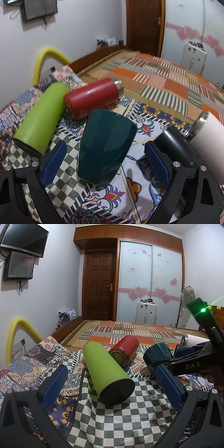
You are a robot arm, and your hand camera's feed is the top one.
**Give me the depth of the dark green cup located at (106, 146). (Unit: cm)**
Close to 11.2 centimetres.

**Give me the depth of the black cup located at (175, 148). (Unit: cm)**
Close to 10.9 centimetres.

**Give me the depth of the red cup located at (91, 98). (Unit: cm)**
Close to 19.8 centimetres.

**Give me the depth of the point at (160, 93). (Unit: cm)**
Close to 57.4 centimetres.

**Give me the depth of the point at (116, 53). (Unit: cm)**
Close to 105.1 centimetres.

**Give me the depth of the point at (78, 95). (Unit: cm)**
Close to 19.1 centimetres.

